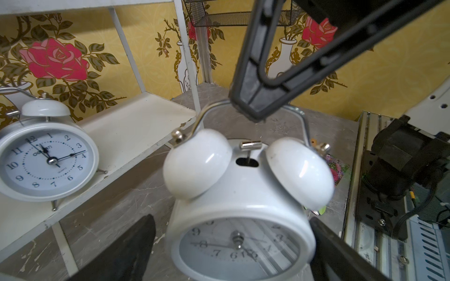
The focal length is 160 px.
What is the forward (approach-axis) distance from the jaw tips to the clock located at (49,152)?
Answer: 7.3 cm
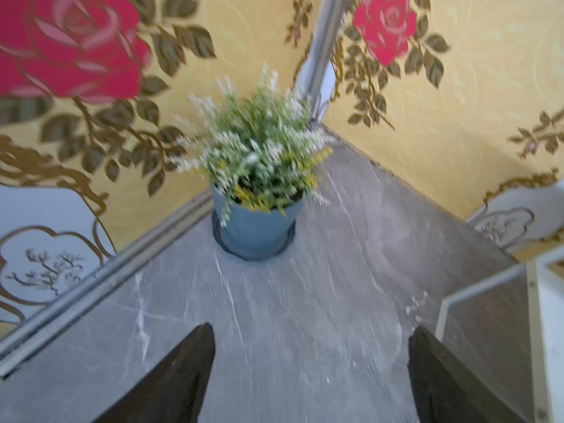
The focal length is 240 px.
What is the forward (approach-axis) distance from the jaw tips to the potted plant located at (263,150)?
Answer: 17.5 cm
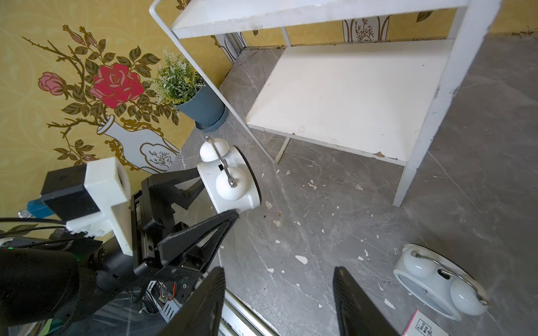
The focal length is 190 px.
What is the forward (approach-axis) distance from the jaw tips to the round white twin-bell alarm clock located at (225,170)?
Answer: 11.8 cm
